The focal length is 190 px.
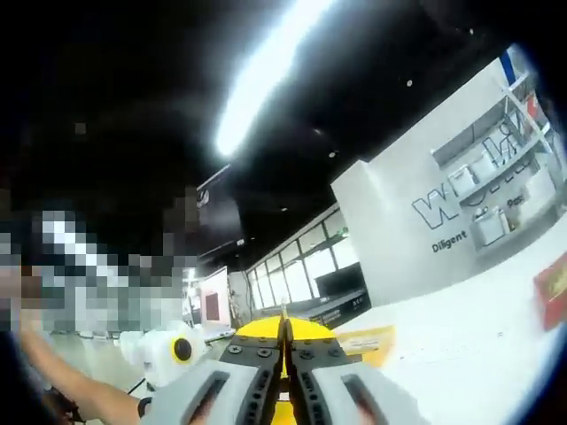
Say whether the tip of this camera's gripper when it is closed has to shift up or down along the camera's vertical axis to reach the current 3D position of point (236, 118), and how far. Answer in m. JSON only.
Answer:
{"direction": "up", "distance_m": 1.060}

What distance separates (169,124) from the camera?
1470 millimetres

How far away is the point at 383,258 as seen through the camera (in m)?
2.282

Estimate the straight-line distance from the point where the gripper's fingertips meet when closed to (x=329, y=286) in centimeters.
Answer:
382.1

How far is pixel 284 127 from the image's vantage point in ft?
6.570

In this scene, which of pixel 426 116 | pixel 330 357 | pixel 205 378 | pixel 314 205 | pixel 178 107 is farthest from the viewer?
pixel 314 205

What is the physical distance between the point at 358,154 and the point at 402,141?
2.482 ft

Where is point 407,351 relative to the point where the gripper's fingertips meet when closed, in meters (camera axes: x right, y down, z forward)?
(0.259, 0.218, 0.157)

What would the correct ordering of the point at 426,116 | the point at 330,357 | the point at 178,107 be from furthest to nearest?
1. the point at 426,116
2. the point at 178,107
3. the point at 330,357

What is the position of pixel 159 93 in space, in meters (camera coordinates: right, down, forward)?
(-1.216, -1.312, 1.123)

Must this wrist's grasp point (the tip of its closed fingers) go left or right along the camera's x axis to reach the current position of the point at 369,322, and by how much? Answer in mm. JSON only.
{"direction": "right", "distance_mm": 337}

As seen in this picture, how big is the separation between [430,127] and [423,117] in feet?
0.776

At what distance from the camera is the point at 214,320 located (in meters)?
0.669

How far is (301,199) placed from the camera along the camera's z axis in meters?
3.364

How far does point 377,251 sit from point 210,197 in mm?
2301

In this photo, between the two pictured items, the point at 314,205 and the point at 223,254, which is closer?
the point at 223,254

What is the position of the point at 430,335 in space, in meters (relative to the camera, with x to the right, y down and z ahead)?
(0.346, 0.255, 0.293)

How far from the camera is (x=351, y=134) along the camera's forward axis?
223.8cm

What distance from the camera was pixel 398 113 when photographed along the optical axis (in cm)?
190.0

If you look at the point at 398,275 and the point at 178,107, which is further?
the point at 398,275

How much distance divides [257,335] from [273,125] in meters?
2.262

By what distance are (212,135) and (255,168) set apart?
0.835 meters

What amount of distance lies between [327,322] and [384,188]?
6.531ft

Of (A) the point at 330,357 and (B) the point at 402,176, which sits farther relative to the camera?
(B) the point at 402,176

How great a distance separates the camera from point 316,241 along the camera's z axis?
170.67 inches

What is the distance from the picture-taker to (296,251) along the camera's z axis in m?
4.908

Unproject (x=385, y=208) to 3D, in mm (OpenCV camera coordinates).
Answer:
(1377, -284, 2313)
